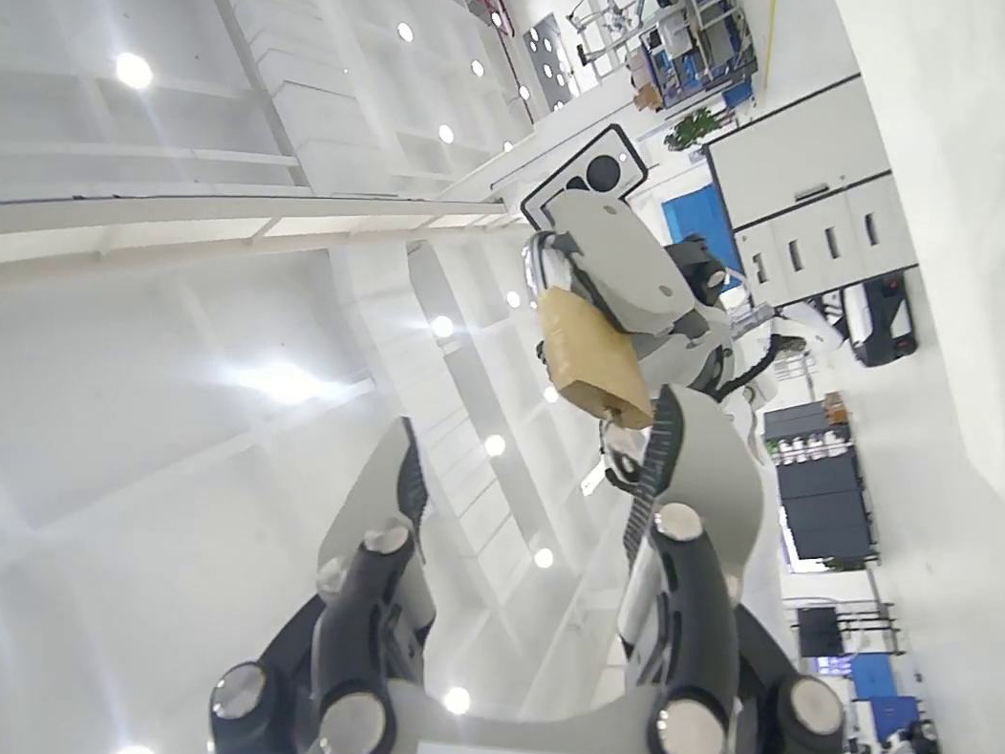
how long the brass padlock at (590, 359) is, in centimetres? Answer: 4.3
